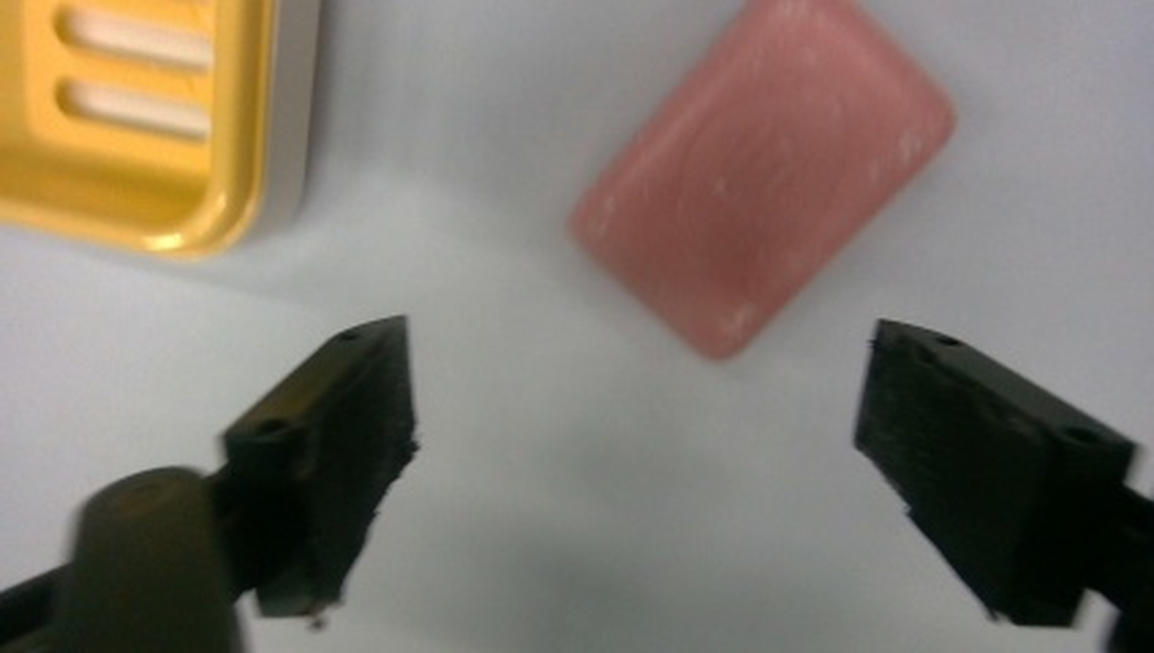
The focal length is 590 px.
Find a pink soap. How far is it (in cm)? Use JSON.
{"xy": [763, 170], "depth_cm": 12.8}
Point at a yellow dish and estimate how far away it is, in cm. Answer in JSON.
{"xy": [137, 123], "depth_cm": 15.3}
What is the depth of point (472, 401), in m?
0.178
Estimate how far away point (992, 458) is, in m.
0.068
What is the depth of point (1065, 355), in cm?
16.3
